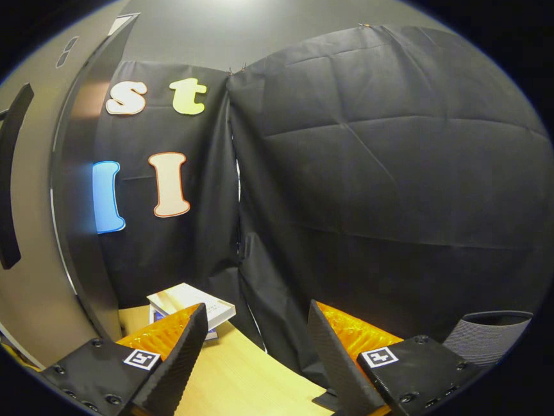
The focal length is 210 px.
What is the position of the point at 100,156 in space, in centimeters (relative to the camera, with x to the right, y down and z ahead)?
(-64.6, -23.6, 53.0)

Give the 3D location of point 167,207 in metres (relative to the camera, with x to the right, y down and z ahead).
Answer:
(-0.454, -0.007, 0.766)

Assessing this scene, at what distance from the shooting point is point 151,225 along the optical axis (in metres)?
0.71

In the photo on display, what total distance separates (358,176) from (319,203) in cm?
15.5

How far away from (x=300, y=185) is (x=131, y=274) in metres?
0.75

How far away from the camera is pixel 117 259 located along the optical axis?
58.1 cm

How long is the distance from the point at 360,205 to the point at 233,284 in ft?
2.36

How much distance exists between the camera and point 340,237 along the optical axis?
1.884ft

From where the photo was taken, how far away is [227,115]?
0.94m

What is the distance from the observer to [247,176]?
85.7 cm

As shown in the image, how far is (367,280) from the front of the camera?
0.52 metres

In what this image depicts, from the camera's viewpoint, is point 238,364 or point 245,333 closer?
point 238,364

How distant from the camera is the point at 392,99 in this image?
0.41 metres

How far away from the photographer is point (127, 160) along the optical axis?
627mm

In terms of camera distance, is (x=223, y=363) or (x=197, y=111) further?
(x=197, y=111)

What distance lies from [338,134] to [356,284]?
1.639 ft

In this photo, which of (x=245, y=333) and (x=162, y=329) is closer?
(x=162, y=329)
